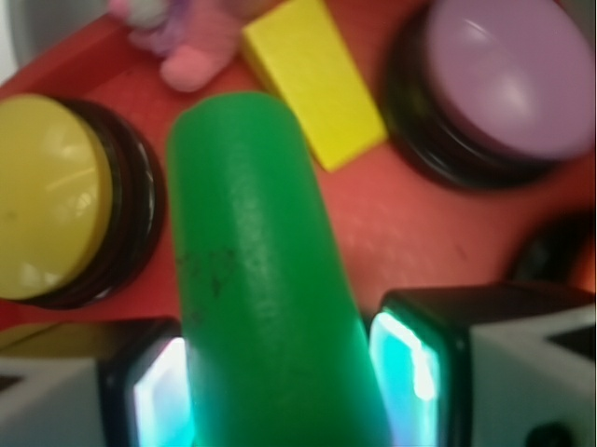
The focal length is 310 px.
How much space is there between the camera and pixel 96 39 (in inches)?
4.49

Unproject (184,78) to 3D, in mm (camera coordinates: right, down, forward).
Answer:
(-35, -52, 105)

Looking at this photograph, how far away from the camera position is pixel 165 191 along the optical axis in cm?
12.2

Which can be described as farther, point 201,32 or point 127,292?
point 127,292

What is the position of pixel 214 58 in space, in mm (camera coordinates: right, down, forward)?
(-24, -59, 104)

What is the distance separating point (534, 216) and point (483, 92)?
6.1 centimetres

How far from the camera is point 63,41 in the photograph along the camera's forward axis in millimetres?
114

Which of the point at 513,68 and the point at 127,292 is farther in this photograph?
the point at 127,292

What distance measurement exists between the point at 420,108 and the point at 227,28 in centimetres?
7.0

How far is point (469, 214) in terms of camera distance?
0.119 m

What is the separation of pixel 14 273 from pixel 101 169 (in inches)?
1.73

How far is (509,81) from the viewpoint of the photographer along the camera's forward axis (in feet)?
0.291

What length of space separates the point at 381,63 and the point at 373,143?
3.5 centimetres

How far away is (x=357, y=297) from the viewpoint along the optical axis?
0.391 feet

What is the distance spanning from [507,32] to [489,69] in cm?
1.5

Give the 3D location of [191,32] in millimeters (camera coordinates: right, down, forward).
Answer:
(-30, -65, 98)

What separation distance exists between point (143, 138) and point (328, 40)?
7.9cm

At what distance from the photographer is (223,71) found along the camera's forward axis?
126 millimetres

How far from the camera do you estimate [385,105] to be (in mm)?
115

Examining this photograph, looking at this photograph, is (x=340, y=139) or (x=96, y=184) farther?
(x=340, y=139)

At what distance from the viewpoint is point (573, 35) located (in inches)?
3.44
